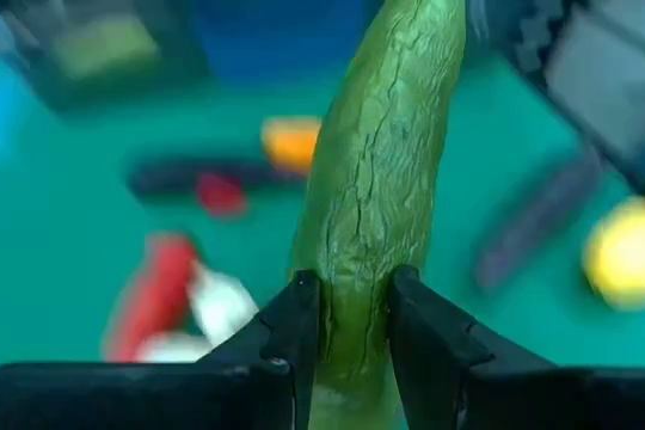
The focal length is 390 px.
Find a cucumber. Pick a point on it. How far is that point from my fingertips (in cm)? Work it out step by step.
Where the fingertips would meet: at (355, 286), depth ≈ 11.0 cm
Cucumber: at (362, 232), depth ≈ 10.0 cm
Ahead = object depth - fingertip depth = 10.0 - 11.0 = -1.0 cm
Right of the fingertips ≈ 0.1 cm
Down from the fingertips ≈ -1.6 cm
Straight-line distance = sqrt(ahead^2 + right^2 + down^2) = sqrt((-1.0)^2 + 0.1^2 + (-1.6)^2) = 1.9 cm
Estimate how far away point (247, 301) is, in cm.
25.6
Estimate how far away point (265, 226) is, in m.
0.337
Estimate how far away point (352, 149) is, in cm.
10.5
